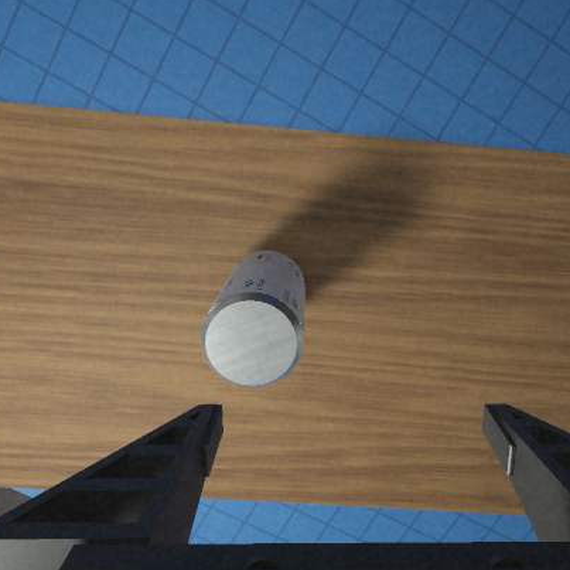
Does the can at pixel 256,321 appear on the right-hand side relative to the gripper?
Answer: Nope.
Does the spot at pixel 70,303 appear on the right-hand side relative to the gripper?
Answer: Nope.
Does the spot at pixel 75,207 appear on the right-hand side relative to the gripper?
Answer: Nope.
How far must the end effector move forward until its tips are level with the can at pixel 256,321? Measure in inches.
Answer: 6.7 inches ahead.
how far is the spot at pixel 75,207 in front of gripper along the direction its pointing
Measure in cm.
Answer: About 29.0 centimetres, forward only.
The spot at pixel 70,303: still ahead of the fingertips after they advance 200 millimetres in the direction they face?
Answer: Yep.
